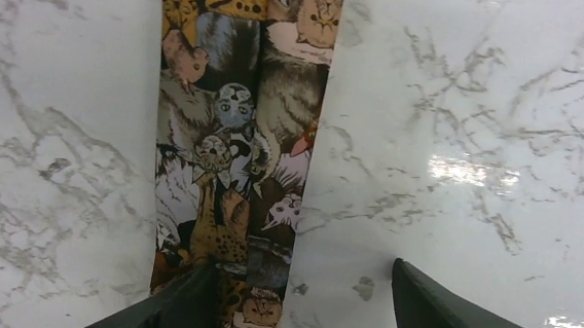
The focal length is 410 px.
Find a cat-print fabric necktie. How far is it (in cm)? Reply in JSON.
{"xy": [250, 36], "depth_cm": 10.8}
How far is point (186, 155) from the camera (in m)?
0.122
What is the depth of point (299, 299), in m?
0.160
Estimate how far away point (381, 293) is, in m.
0.157
